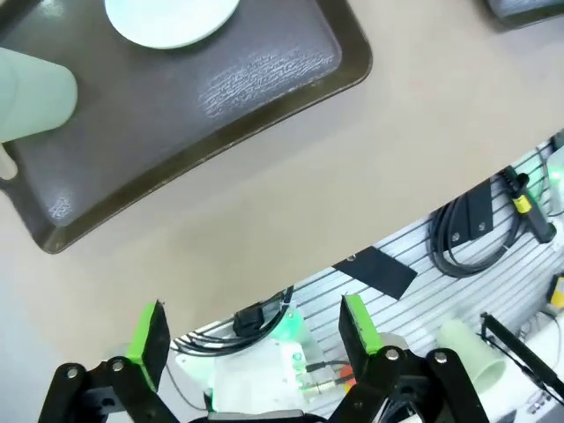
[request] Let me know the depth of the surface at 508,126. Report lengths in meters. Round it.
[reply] 0.31 m.
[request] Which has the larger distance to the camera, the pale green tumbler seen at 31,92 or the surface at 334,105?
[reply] The surface at 334,105.
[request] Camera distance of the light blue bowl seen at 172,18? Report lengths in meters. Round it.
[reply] 0.20 m.
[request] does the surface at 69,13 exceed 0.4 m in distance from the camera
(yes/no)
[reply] No.
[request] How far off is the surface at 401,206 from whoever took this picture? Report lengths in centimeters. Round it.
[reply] 33 cm.
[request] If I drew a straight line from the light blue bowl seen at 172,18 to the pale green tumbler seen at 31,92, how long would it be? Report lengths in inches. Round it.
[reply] 5 in.
